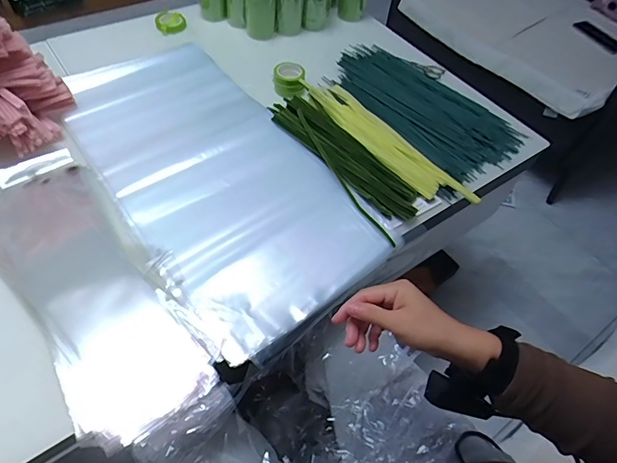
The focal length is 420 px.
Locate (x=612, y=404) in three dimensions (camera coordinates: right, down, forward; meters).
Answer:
(0.287, 0.163, 0.400)

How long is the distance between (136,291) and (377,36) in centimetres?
79.6

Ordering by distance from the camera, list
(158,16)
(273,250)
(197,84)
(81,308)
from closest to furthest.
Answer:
(81,308), (273,250), (197,84), (158,16)

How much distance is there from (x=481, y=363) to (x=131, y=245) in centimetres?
46.6

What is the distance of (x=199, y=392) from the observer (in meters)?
0.483

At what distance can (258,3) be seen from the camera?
2.975 ft

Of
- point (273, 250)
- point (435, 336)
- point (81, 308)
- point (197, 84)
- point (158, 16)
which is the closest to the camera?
point (435, 336)

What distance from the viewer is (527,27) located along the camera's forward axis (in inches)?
53.22

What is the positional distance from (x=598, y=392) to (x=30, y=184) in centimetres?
76.7

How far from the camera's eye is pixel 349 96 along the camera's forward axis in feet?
2.726

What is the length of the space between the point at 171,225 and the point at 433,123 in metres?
0.514

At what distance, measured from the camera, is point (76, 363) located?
0.480 meters

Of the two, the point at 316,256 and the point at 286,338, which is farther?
the point at 316,256

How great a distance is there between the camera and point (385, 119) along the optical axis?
32.00 inches

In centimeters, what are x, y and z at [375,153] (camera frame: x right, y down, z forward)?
(11.8, -13.6, 74.0)

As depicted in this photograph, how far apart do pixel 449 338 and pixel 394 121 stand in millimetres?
513

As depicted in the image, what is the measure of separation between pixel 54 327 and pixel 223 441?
24.7cm

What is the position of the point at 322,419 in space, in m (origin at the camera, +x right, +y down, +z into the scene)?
(0.019, 0.263, 0.591)

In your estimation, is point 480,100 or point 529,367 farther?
point 480,100

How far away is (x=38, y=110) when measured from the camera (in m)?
0.706

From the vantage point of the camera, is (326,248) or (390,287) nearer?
(390,287)

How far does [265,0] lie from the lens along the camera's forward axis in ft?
2.944

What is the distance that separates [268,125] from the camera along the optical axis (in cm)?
76.6
